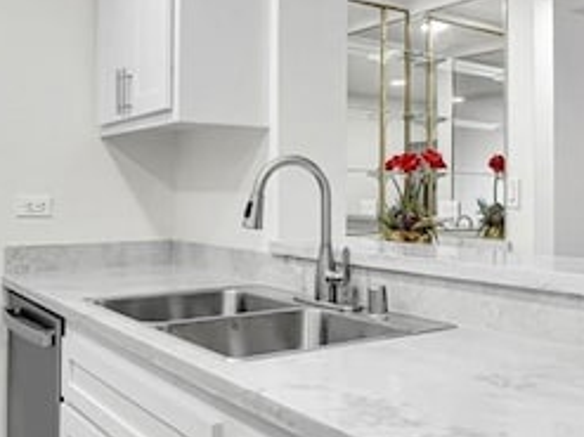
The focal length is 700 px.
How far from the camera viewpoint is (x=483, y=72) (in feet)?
11.3

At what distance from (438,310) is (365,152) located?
2.17 meters

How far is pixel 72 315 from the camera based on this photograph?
6.05ft

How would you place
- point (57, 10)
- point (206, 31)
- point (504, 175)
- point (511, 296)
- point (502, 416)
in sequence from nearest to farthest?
point (502, 416) → point (511, 296) → point (206, 31) → point (57, 10) → point (504, 175)

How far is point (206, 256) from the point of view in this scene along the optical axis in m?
2.65

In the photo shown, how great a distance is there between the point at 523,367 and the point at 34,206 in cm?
188

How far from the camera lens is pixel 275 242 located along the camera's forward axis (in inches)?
88.6

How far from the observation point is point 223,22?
214 centimetres

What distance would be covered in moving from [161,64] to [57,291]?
0.75 m

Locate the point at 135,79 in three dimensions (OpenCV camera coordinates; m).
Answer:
(-0.51, -0.47, 2.31)

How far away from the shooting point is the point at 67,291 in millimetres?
2116

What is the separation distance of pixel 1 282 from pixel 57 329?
0.68 m

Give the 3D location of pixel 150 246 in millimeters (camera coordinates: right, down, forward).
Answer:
(-554, 104, 2805)

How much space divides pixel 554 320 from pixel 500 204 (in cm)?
181

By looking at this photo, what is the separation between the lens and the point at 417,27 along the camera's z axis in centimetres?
368

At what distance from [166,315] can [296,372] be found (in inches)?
37.6

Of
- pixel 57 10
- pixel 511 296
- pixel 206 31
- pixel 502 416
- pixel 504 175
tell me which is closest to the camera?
pixel 502 416

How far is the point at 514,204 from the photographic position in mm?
2997

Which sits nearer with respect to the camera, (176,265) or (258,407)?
(258,407)

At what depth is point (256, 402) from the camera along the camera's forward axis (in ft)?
3.54

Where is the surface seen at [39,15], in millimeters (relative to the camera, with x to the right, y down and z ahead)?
(-911, -742, 2533)

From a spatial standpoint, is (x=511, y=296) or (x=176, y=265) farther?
(x=176, y=265)

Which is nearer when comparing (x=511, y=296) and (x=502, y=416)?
(x=502, y=416)
